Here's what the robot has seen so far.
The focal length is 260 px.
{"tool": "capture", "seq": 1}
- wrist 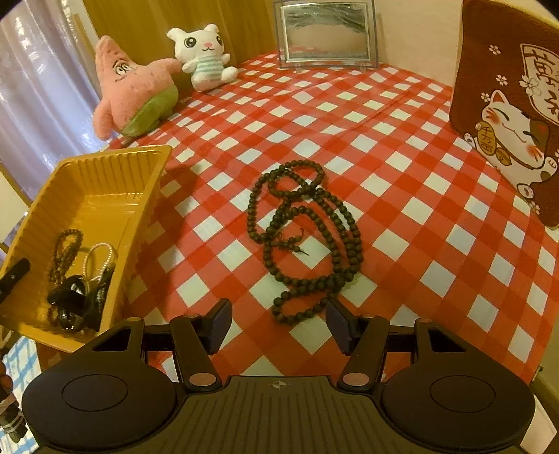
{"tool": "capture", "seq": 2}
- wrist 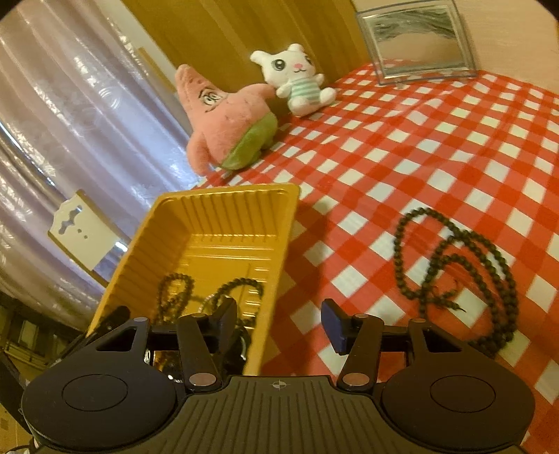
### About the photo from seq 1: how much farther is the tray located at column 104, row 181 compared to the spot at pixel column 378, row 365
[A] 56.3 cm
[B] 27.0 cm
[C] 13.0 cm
[B]

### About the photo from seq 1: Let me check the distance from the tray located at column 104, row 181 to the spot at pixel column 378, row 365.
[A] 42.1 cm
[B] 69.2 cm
[A]

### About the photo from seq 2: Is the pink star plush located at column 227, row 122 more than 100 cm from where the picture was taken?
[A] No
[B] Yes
[A]

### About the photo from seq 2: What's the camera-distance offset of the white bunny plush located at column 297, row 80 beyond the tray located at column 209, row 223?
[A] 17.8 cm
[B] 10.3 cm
[B]

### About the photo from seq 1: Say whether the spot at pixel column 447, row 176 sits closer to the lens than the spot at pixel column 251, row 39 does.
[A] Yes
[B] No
[A]

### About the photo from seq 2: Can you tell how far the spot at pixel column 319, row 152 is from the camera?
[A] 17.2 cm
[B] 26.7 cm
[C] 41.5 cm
[C]

